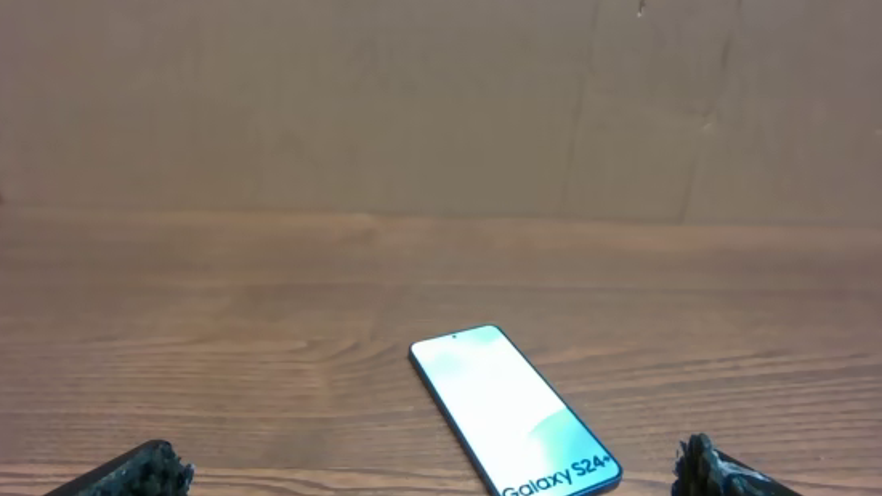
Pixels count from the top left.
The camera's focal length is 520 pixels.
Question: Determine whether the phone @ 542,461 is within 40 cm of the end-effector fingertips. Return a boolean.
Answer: true

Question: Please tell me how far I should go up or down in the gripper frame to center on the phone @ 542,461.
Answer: down: 14.7 cm

